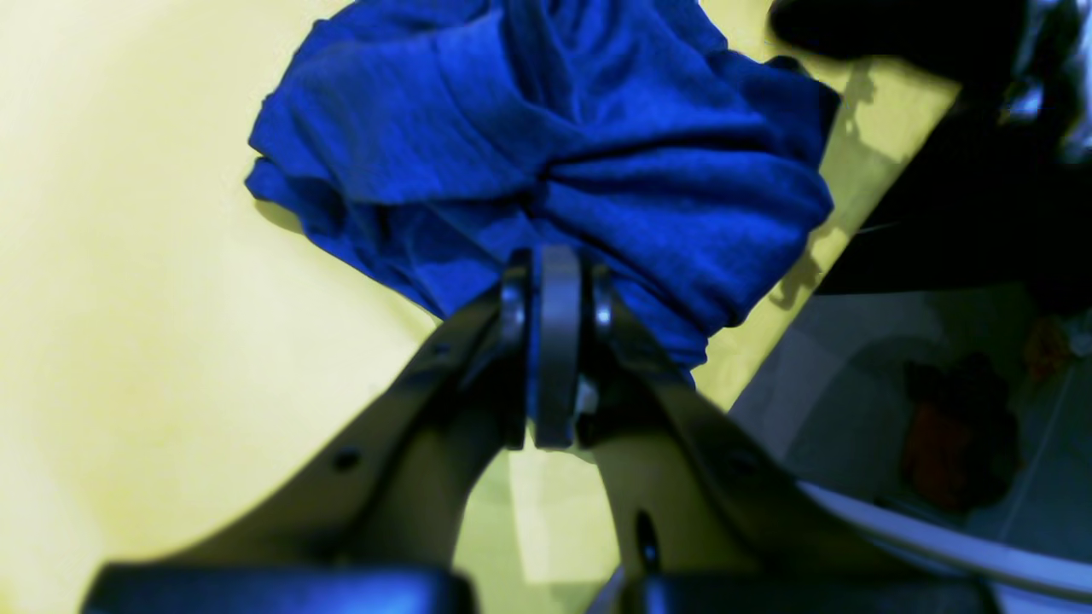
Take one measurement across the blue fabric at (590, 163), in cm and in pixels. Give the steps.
True size ~ 21.4 cm
Edge pixels: (268, 97), (827, 213)
Apparent size = sqrt((827 - 268)**2 + (213 - 97)**2) = 571 px
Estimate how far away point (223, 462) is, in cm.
17.1
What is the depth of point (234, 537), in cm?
4.9
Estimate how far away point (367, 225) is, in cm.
17.1
